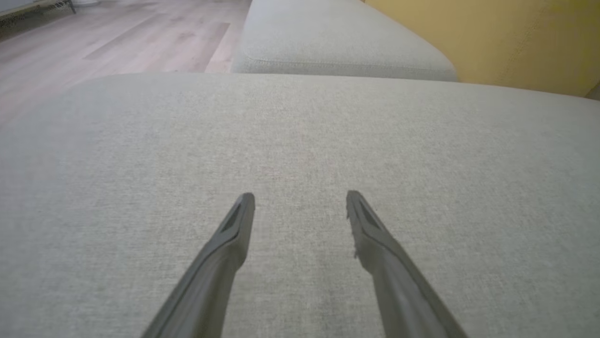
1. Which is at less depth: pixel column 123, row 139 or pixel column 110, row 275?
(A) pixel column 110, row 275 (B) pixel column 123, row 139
A
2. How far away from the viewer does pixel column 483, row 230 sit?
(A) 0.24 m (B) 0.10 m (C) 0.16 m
C
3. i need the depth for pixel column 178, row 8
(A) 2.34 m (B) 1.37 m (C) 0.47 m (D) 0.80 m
A
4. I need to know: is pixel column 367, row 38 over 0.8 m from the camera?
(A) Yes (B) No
B
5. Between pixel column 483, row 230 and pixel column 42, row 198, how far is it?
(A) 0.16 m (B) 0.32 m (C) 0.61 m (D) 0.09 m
B
